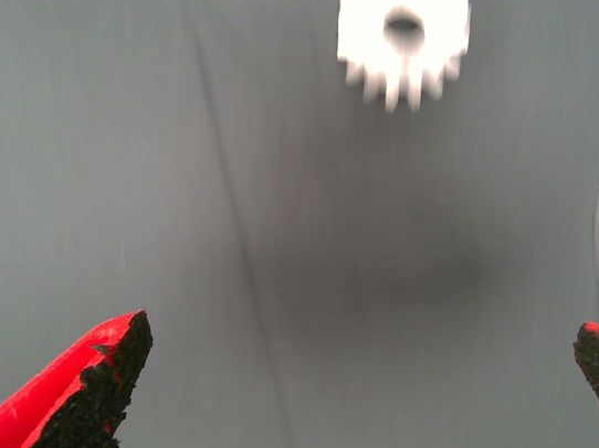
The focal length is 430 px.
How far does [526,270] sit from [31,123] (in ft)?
0.727

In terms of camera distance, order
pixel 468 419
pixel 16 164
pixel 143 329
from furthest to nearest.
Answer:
pixel 468 419 → pixel 16 164 → pixel 143 329

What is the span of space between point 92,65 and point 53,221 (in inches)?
2.76

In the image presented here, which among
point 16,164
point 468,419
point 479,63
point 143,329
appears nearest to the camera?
point 143,329

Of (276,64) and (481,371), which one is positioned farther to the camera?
(481,371)

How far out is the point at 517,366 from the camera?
20.2cm

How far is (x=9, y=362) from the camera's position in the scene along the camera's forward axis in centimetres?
21.9

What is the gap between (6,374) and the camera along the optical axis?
0.221 metres

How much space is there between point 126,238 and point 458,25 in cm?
15.8

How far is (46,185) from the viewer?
0.628 feet

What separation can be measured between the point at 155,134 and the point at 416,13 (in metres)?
0.111

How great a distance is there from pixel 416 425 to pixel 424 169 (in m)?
0.132

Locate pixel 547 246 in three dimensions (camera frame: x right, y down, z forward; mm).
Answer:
(110, 10, 183)

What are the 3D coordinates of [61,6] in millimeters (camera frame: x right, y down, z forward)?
(-91, -83, 170)

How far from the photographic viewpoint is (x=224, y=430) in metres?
0.223

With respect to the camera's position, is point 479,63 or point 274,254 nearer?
point 479,63

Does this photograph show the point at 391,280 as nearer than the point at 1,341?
Yes

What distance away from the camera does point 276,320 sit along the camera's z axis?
0.203 m

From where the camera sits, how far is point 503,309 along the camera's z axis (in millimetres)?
193

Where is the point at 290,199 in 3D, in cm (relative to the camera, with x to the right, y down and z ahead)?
(-0.4, -1.1, 18.6)

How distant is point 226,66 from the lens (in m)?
0.172

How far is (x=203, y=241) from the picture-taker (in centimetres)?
19.4

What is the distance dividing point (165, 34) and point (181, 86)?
20 mm
